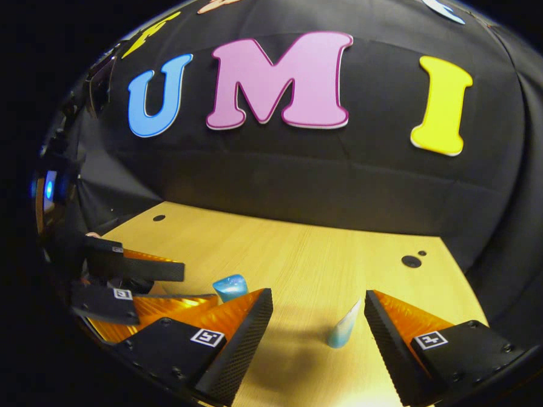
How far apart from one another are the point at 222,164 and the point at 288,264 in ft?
1.19

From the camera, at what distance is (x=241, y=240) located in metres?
0.51

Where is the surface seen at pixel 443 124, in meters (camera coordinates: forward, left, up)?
(0.295, -0.395, 0.232)

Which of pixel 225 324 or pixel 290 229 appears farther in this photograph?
pixel 290 229

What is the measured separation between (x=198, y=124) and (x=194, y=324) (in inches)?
22.14

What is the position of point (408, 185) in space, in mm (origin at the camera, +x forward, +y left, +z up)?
(406, -346, 55)

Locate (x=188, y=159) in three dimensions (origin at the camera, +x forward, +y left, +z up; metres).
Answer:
(0.582, 0.276, 0.159)

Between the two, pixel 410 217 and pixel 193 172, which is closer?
pixel 410 217

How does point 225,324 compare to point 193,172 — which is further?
point 193,172

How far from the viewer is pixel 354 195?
477 millimetres

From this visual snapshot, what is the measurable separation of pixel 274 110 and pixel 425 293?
582mm

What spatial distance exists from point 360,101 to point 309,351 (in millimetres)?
559

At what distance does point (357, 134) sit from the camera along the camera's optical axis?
393 mm

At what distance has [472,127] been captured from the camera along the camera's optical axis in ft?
0.84

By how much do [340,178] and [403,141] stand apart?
0.20 m

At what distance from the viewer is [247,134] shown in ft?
1.58

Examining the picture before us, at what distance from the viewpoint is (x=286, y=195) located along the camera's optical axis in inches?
21.64

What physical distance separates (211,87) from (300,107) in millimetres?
267

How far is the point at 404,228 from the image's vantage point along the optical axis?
1.555 ft

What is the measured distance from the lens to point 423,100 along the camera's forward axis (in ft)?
0.95

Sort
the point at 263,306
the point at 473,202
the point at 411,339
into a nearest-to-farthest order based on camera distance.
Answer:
the point at 411,339, the point at 263,306, the point at 473,202

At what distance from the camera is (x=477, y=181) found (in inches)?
12.19

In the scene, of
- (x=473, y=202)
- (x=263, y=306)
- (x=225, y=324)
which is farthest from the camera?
(x=473, y=202)
